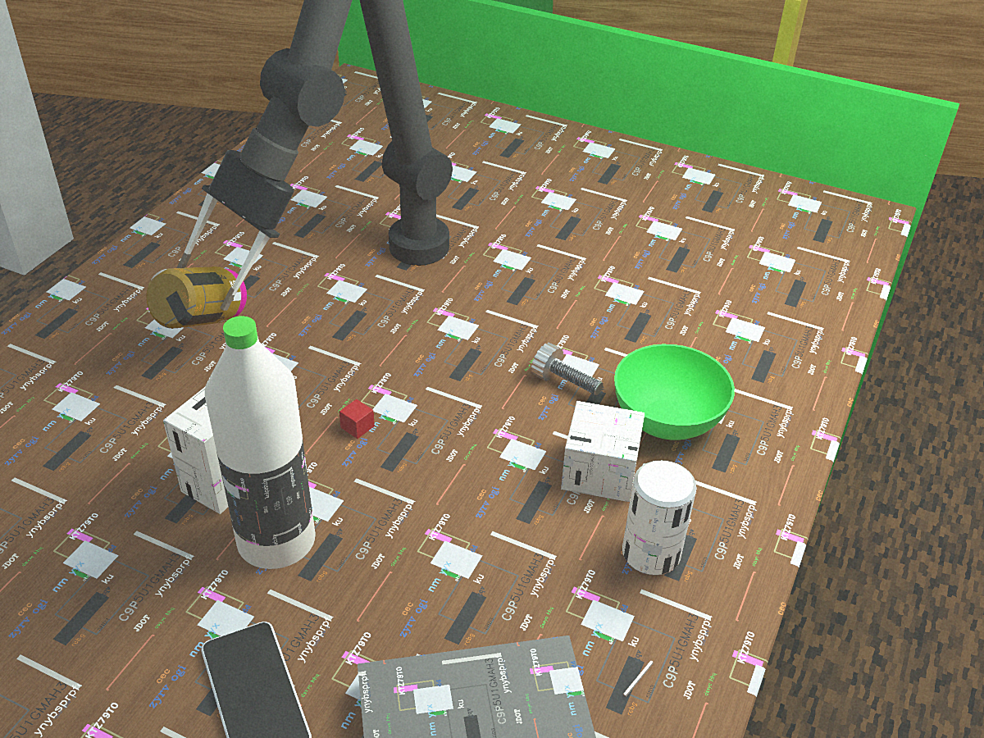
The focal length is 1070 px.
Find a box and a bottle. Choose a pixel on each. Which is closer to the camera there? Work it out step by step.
Box: pixel (602, 451), depth ~ 122.5 cm
Bottle: pixel (260, 449), depth ~ 105.6 cm
Comparison: 105.6 < 122.5
Closer: bottle
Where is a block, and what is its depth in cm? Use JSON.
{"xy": [357, 418], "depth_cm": 131.5}
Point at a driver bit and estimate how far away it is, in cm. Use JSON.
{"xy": [638, 679], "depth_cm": 108.4}
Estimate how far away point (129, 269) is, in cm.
157.7
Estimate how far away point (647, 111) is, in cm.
186.0
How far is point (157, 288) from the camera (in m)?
1.316
